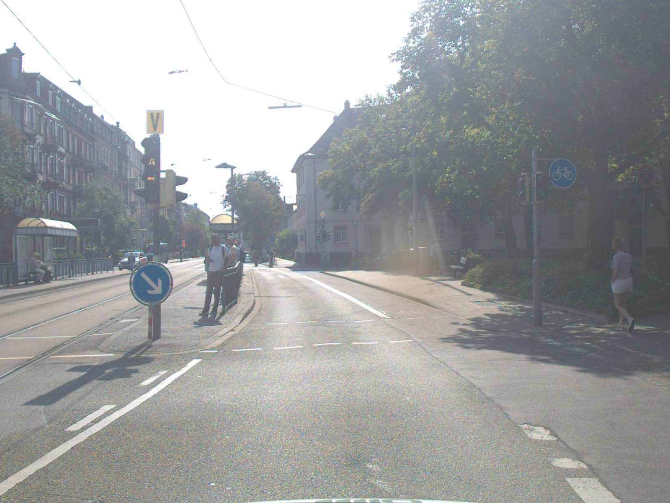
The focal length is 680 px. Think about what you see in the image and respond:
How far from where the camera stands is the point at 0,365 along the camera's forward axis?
918 centimetres

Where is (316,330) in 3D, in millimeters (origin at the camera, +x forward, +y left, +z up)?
(13065, 360, -1455)

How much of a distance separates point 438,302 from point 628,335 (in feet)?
26.5

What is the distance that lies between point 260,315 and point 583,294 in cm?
777

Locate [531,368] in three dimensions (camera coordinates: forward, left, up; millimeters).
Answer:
(8732, -2530, -1433)

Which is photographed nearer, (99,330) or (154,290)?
(154,290)

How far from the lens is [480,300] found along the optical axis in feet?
65.0

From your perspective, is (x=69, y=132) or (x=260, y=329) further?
(x=69, y=132)

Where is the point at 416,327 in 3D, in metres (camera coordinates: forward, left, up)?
(13.64, -1.63, -1.47)

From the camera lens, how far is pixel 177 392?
7.38 meters

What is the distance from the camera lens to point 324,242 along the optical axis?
5406 cm

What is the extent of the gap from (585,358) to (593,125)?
37.0ft

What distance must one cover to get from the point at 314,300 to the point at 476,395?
1373 cm

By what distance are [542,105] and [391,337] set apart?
348 inches

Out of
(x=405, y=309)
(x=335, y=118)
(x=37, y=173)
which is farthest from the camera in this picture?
(x=335, y=118)

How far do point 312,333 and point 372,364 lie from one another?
3.71m

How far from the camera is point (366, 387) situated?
7574 mm

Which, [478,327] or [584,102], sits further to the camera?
[584,102]

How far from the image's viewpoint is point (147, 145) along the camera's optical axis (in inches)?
449

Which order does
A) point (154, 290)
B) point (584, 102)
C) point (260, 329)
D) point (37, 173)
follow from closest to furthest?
point (154, 290) < point (260, 329) < point (584, 102) < point (37, 173)

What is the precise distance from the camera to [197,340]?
11297 millimetres

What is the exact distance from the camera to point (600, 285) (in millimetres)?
16359

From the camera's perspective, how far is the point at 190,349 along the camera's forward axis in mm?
10444
